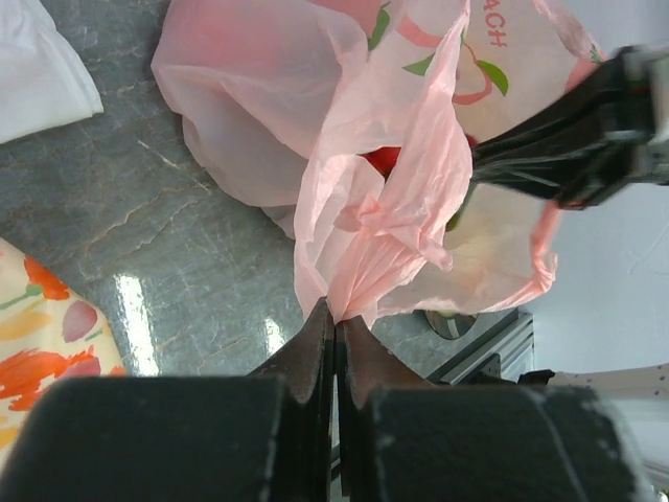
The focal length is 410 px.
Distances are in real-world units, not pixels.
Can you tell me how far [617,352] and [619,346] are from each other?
0.015m

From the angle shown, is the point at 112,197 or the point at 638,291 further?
the point at 638,291

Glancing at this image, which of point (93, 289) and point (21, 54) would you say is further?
point (93, 289)

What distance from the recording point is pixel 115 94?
280 mm

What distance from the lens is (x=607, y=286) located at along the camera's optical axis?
2.650ft

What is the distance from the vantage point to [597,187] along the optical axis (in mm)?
279

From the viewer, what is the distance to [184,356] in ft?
1.061

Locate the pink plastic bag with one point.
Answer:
(261, 115)

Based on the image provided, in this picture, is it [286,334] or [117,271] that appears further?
[286,334]

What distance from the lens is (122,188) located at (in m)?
0.286

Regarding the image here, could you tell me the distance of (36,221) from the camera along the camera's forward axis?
0.250 meters

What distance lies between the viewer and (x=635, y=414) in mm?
482

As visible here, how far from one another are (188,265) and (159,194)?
5.9cm

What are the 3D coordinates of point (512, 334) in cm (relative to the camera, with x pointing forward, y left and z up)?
(83.0, -35.1, -16.6)

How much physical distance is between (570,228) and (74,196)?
0.856 m

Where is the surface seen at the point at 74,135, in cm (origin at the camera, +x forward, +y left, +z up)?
(26.3, 17.3, 7.6)

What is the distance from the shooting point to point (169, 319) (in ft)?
1.030

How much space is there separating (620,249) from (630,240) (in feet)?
0.082
